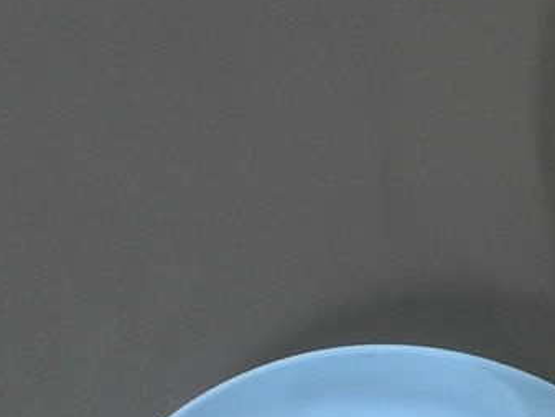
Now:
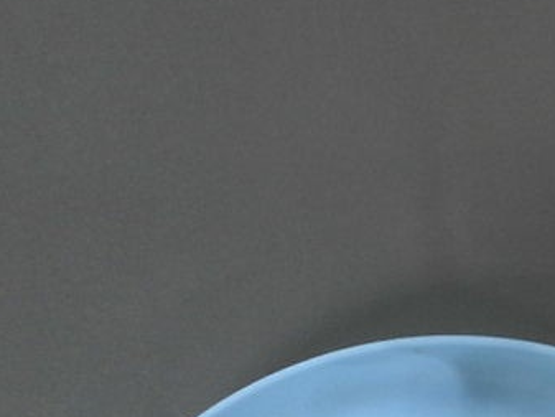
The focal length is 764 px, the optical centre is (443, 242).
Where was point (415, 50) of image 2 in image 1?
[380, 101]
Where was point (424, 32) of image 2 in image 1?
[387, 86]
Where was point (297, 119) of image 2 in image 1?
[279, 157]
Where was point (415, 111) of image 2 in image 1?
[378, 153]
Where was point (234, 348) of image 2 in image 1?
[222, 348]
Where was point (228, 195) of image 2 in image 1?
[219, 219]
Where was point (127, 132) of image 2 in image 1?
[137, 164]
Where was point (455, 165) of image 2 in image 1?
[410, 200]
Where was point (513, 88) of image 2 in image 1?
[460, 136]
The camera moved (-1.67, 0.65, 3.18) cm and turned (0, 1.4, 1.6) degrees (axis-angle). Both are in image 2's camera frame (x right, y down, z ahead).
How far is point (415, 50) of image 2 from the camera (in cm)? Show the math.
In image 1: (380, 101)
Lens distortion: small
Without the rotation = (380, 101) rotated by (0, -1.4, -1.6) degrees = (357, 103)
Shift in x = 357 - 415 = -58 px
Pixels from centre = 357 - 443 = -86 px
Depth = (focal length * move right - pixels from centre * move ahead) / shift = (764 * (-1.67) - (-86) * 3.18) / (-58) = (-1275.88 - (-273.48)) / (-58) = -1002.4 / (-58) = 17.3 cm
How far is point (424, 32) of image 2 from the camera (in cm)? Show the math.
In image 1: (387, 86)
Lens distortion: small
Without the rotation = (387, 86) rotated by (0, -1.4, -1.6) degrees = (364, 88)
Shift in x = 364 - 424 = -60 px
Pixels from centre = 364 - 443 = -79 px
Depth = (focal length * move right - pixels from centre * move ahead) / shift = (764 * (-1.67) - (-79) * 3.18) / (-60) = (-1275.88 - (-251.22)) / (-60) = -1024.66 / (-60) = 17.1 cm
